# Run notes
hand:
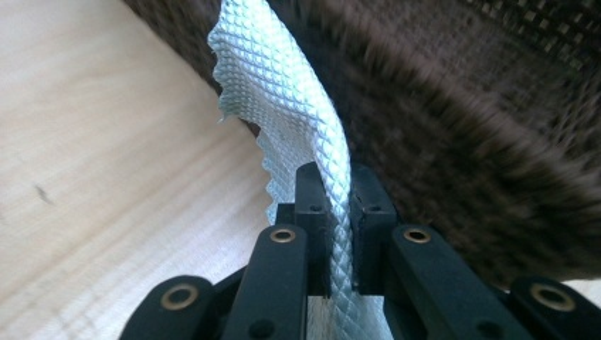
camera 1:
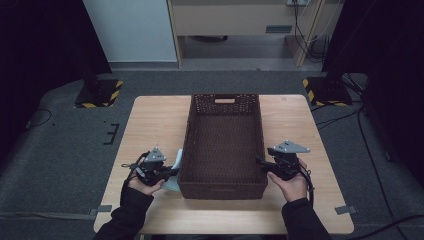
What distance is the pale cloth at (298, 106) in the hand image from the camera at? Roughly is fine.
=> 9 cm
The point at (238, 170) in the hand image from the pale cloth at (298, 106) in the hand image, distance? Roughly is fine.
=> 11 cm
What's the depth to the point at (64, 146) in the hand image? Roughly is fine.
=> 19 cm
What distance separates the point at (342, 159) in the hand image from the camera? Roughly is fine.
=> 9 cm
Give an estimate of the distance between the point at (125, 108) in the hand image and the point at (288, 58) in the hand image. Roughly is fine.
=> 16 cm
